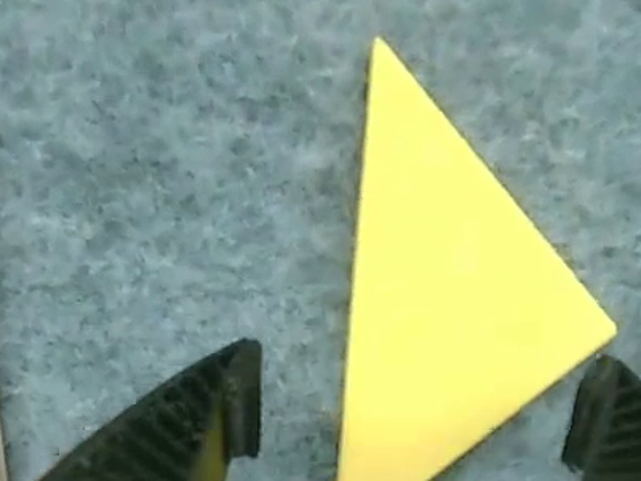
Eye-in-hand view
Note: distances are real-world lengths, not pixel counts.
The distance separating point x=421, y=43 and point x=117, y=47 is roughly 5.5 cm.
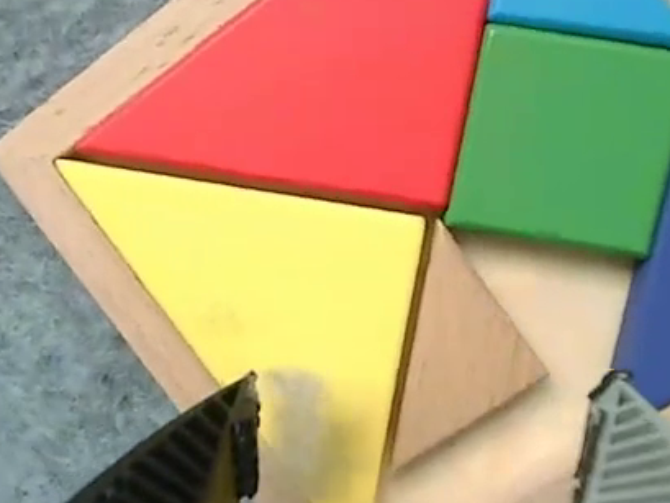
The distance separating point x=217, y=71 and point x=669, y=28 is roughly 7.8 cm.
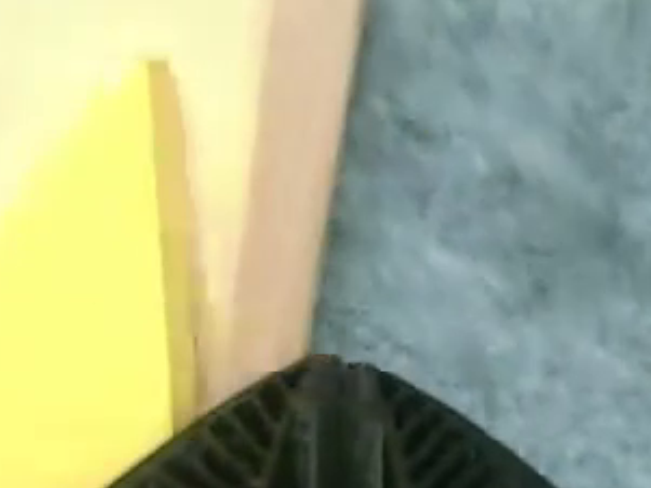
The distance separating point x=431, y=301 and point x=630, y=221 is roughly 2.7 cm.
